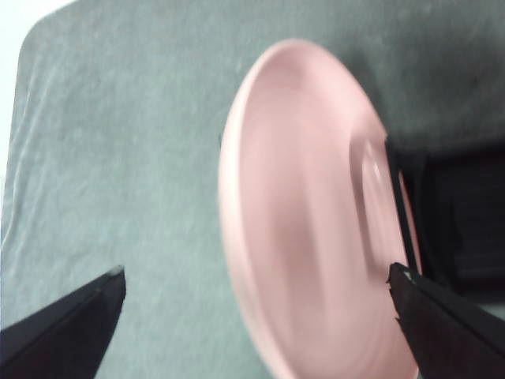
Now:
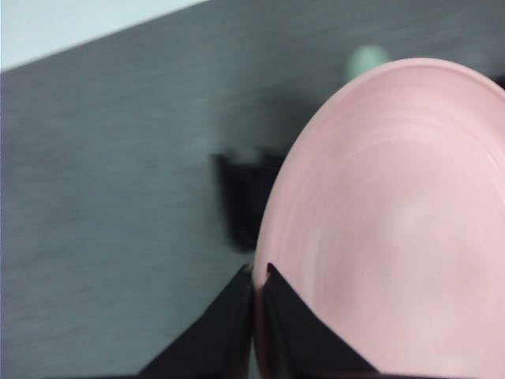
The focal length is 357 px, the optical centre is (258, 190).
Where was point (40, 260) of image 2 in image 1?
[93, 252]
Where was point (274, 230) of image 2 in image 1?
moved
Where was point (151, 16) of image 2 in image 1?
out of view
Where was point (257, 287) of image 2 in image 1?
on the gripper
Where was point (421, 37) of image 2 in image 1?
out of view
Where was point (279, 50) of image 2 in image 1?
out of view
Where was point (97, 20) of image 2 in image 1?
out of view
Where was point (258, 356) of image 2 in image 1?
on the gripper
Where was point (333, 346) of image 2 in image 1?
on the gripper
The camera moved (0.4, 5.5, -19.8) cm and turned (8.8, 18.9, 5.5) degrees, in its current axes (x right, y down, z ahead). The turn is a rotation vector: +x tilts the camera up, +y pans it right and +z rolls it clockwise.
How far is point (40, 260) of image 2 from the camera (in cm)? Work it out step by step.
Same point in image 1: (93, 252)
Lens distortion: small
Corrected for the turn = (93, 252) rotated by (-8.8, -18.9, -5.5) degrees = (-85, 363)
Parallax in x = -85 - 40 = -125 px
Pixels from centre = -85 - 258 = -343 px
Depth = (focal length * move right - pixels from centre * move ahead) / parallax = (357 * 0.4 - (-343) * (-19.8)) / (-125) = (142.8 - 6791.4) / (-125) = -6648.6 / (-125) = 53.2 cm
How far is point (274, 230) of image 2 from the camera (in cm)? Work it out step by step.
Same point in image 1: it moved, so can't triangulate
Depth by eye ≈ 11.1 cm
